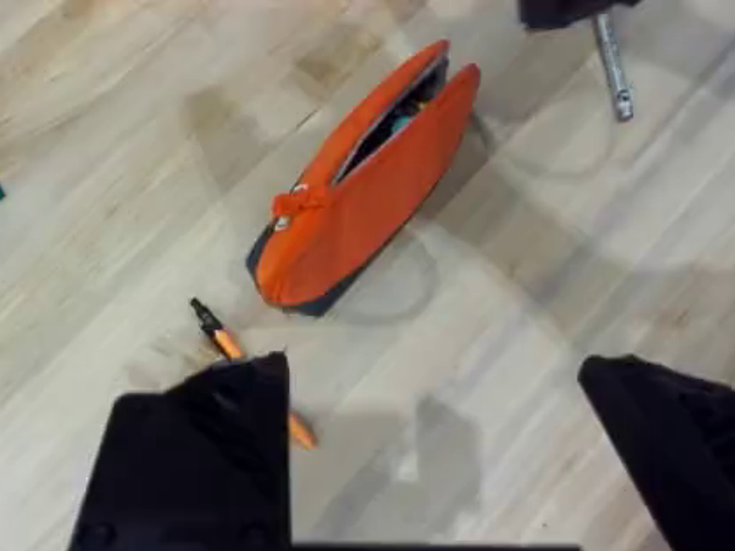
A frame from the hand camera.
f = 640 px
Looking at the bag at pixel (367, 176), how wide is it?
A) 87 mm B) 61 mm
A)
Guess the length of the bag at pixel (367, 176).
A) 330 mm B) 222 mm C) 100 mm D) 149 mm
B)
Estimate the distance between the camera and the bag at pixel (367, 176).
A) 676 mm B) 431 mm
B)
